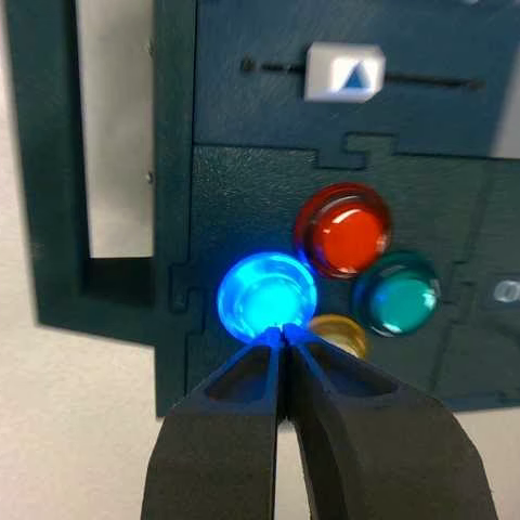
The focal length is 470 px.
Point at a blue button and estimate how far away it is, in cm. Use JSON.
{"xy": [267, 297], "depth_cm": 14.8}
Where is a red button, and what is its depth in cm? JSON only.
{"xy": [342, 229], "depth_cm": 14.5}
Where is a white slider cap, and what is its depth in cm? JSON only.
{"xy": [345, 73], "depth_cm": 12.2}
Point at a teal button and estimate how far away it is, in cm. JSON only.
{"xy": [397, 301], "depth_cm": 16.0}
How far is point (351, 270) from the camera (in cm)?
15.1
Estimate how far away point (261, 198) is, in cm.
14.4
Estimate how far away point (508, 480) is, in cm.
37.3
